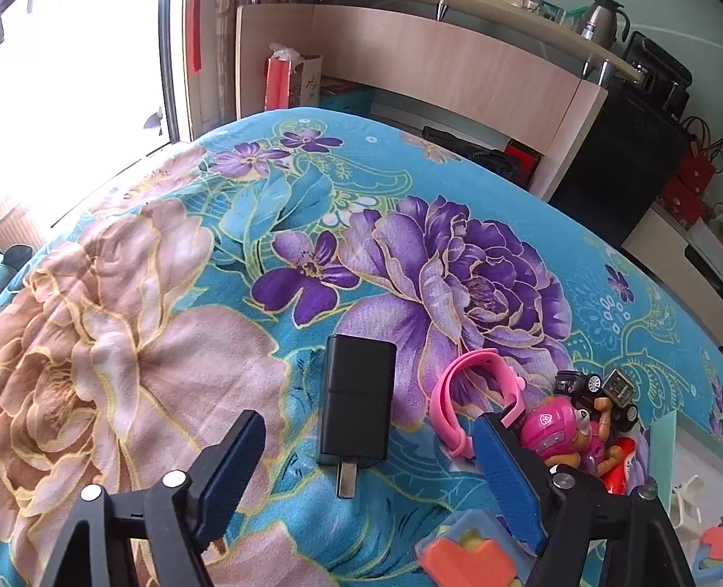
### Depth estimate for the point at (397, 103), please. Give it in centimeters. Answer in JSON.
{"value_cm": 142.4}

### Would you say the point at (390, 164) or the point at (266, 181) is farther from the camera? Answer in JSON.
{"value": "point at (390, 164)"}

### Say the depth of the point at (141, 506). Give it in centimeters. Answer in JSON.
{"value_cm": 5.1}

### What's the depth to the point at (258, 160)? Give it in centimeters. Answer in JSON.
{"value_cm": 27.9}

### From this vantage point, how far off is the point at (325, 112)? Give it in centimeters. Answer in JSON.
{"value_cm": 38.9}

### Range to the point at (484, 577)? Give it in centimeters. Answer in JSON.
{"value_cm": 8.7}

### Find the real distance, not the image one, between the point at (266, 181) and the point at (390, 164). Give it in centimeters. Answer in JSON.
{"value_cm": 12.8}

